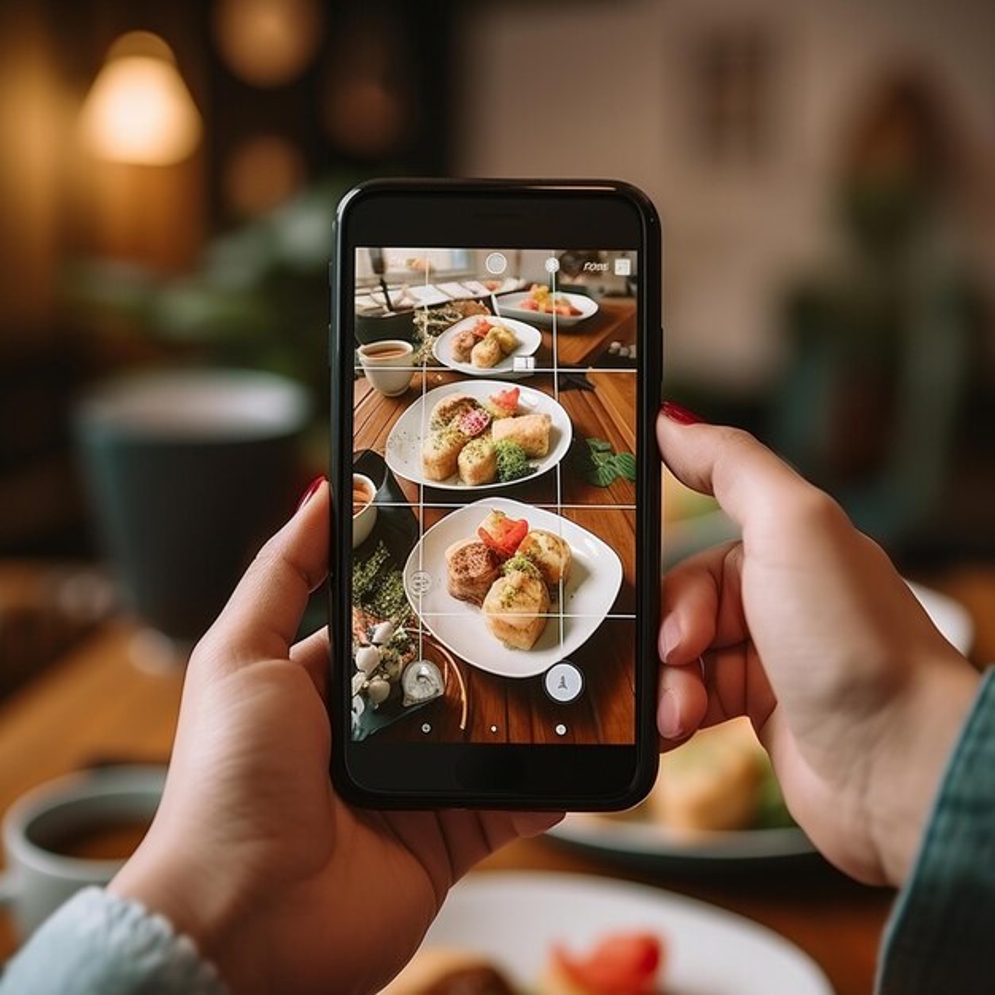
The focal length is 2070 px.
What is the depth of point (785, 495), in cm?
46.5
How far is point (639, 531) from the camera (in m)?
0.476
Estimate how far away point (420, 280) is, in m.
0.480
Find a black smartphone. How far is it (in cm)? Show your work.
Position in the image: (496, 495)
Endpoints: (491, 805), (496, 180)
Size in the image = √((496 − 491)² + (805 − 180)²) = 625 px
Actual size ≈ 14.4 cm
Depth = focal length × actual size ÷ size in the image = 2070 × 14.4 ÷ 625 = 47.7 cm
